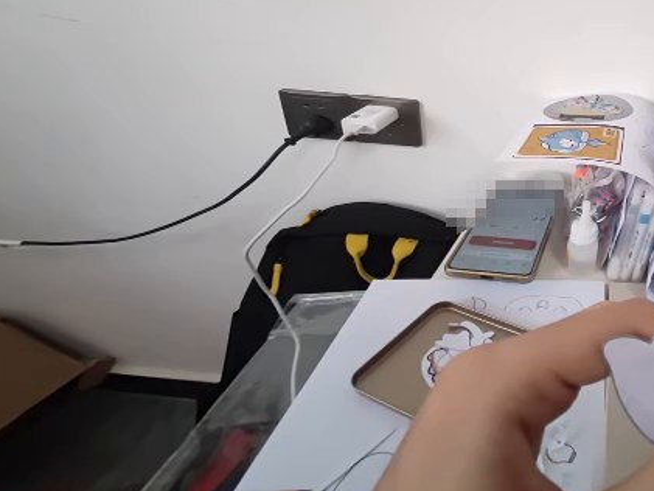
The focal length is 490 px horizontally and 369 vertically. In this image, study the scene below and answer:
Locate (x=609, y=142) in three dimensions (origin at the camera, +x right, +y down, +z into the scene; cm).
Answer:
(20.8, -9.6, 37.2)

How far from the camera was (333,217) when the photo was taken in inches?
32.52

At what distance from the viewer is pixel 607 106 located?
0.438 metres

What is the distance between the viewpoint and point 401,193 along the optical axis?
2.486 ft

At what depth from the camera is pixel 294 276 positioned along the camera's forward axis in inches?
32.72

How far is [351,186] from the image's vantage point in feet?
2.586

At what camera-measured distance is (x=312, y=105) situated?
2.282 feet

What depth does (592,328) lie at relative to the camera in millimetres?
113

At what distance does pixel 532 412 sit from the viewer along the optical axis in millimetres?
111

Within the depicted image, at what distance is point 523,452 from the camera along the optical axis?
0.111m
